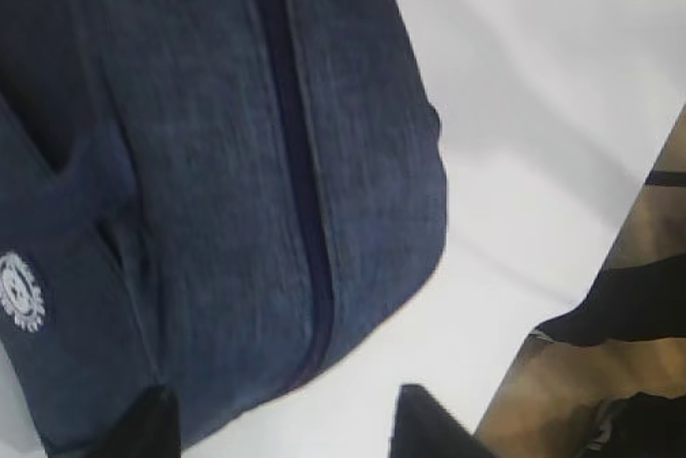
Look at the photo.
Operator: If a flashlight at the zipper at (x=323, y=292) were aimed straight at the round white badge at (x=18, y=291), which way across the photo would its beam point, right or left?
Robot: Left
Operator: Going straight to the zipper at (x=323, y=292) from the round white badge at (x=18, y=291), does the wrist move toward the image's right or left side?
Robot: Right
